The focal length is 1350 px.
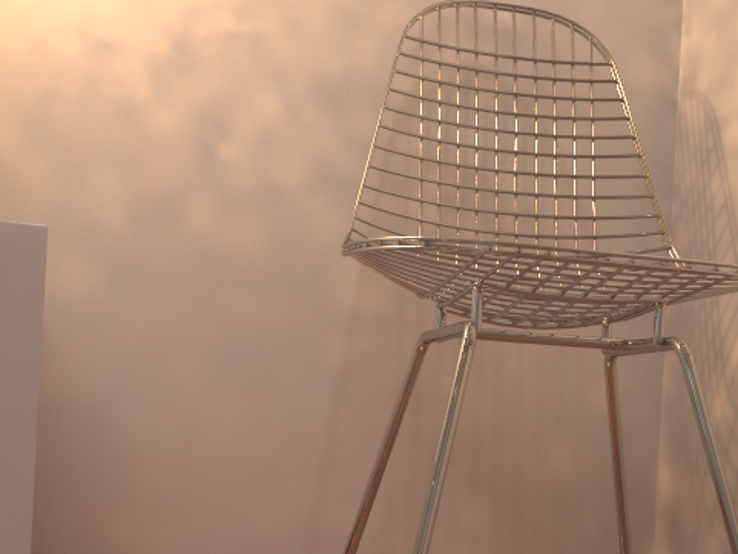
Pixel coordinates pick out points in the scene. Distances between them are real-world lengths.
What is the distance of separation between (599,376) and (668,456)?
17 centimetres

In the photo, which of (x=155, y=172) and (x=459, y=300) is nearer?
(x=459, y=300)

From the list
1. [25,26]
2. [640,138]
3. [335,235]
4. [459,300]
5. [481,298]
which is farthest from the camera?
[640,138]

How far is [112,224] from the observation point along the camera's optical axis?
1.90 metres

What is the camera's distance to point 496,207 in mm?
1974

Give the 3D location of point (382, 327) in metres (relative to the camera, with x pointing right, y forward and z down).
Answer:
(0.02, 2.03, 0.08)

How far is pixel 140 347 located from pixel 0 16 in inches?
18.3

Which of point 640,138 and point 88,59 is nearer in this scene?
point 88,59

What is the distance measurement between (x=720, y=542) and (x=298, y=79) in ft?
3.05

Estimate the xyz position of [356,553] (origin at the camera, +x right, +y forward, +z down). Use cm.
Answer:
(-2, 198, 41)

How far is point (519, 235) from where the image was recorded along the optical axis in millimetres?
1964

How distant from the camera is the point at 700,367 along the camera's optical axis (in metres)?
2.09

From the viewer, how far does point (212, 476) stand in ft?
6.29

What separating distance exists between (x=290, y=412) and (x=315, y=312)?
15cm

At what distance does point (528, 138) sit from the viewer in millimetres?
2139

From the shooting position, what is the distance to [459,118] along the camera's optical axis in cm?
200

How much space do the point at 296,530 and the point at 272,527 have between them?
1.5 inches

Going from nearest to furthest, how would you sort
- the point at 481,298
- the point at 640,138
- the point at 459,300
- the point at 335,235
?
1. the point at 481,298
2. the point at 459,300
3. the point at 335,235
4. the point at 640,138

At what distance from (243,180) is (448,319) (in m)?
0.37

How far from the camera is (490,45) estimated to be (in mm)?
2127

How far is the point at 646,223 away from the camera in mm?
2202

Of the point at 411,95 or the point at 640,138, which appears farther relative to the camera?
the point at 640,138

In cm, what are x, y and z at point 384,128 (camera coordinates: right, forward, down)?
(2, 194, -21)
